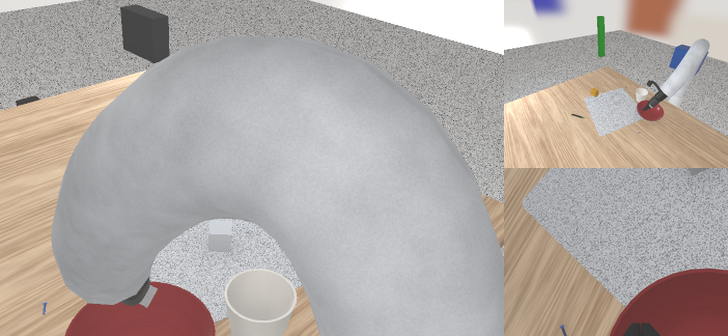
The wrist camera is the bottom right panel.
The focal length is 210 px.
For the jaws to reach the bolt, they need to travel 8.5 cm to the left, 5.4 cm down and 8.1 cm forward.
